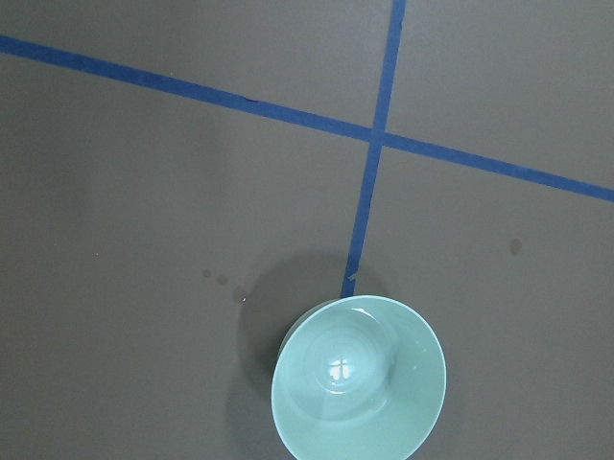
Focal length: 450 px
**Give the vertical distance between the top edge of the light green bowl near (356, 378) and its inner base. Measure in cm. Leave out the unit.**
4.3

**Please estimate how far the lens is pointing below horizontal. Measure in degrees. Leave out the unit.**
77

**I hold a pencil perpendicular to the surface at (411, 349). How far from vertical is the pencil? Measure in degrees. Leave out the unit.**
69

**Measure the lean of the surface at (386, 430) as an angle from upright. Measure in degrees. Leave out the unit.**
17

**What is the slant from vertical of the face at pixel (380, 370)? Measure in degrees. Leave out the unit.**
82

